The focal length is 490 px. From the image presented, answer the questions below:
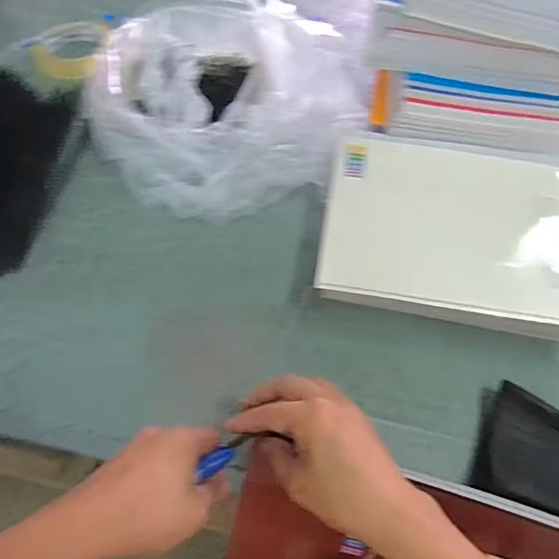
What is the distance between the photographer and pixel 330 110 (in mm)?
576

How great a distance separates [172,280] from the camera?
0.488 m

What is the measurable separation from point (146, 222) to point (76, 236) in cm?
7.1

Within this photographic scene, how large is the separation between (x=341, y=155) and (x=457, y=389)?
25.3 cm

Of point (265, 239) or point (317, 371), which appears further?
point (265, 239)

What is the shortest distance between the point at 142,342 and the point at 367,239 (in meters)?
0.225

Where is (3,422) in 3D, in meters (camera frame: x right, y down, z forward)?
(-0.228, 0.118, 0.418)

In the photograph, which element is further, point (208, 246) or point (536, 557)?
point (208, 246)

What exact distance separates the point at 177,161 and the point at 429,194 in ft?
0.858

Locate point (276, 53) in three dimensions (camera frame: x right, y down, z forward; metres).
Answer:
(-0.003, -0.264, 0.572)

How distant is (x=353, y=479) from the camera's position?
0.278 meters

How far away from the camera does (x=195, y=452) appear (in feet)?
1.036

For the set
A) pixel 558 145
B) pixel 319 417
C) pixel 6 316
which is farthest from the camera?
pixel 558 145

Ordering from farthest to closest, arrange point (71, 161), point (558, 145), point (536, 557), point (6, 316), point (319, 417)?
point (71, 161) → point (558, 145) → point (6, 316) → point (536, 557) → point (319, 417)

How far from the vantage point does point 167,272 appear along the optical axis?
49.3 cm

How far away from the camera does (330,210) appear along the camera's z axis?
18.42 inches

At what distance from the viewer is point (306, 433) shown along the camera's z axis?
0.960ft

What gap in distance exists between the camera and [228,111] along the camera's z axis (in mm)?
535

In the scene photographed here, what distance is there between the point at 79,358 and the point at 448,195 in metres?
0.383

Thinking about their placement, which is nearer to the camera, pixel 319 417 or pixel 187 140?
pixel 319 417

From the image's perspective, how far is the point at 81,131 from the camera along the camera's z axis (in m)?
0.574

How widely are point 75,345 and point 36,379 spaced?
0.041 m

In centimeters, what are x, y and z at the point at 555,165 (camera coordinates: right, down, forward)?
(28.9, -11.9, 50.8)
